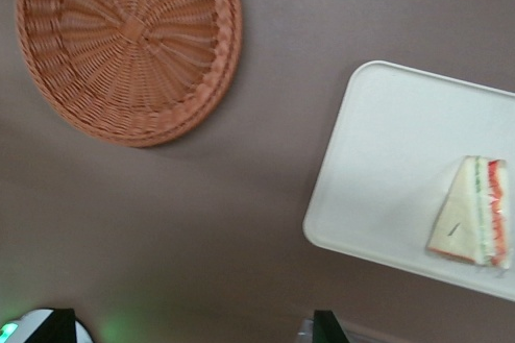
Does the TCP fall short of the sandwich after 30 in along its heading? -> No.
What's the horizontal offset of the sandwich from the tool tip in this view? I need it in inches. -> Right by 12.2 in.
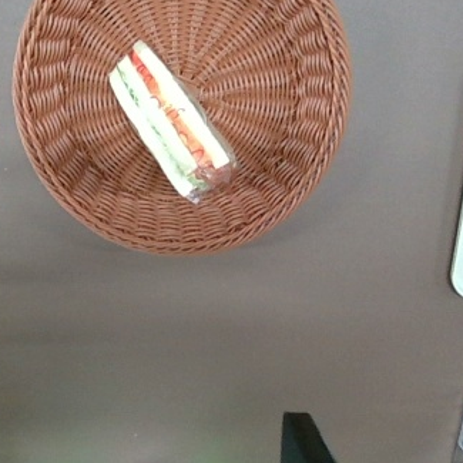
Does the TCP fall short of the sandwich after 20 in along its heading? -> No.
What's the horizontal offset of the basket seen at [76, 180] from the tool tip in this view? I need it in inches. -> Left by 2.8 in.
